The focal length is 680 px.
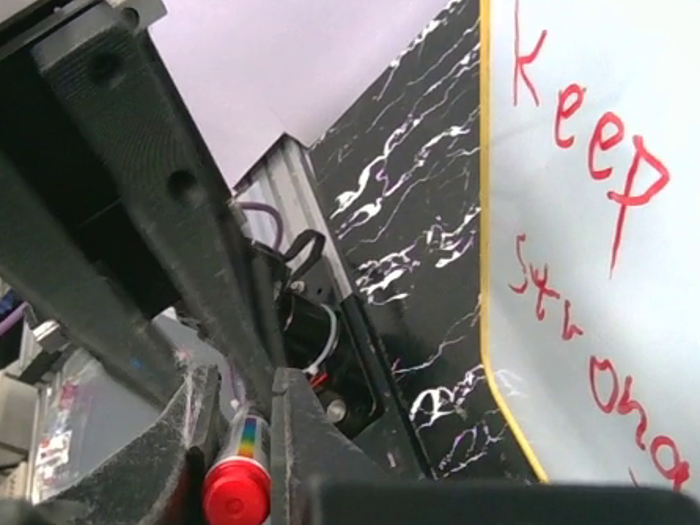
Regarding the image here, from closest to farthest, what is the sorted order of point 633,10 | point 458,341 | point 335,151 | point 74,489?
point 74,489 → point 633,10 → point 458,341 → point 335,151

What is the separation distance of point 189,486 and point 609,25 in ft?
0.618

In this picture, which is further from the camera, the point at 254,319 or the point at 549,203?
the point at 549,203

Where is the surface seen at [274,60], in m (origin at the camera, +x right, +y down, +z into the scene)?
(-0.083, -0.217, 0.743)

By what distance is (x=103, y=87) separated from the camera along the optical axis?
0.505 feet

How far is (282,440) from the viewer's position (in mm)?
97

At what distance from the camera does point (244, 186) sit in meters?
0.827

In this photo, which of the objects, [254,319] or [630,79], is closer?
[254,319]

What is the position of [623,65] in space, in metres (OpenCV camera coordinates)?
(0.079, -0.057, 0.208)

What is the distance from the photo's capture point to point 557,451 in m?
0.340

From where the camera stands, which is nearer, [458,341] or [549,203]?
[549,203]

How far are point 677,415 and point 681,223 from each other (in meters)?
0.067

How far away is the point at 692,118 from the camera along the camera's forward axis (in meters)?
0.185

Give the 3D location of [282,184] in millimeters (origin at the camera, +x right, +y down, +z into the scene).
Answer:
(-77, -87, 768)

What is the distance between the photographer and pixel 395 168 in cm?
63.6

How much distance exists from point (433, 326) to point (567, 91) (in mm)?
289

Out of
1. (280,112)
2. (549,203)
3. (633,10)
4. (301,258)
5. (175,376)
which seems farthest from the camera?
(280,112)

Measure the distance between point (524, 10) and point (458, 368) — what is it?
27.5 cm

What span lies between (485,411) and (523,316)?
129mm

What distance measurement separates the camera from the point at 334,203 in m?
0.683

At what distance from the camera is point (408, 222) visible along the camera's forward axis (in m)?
0.589

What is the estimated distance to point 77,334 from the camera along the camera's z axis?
0.531ft

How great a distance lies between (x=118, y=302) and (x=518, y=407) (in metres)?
0.276
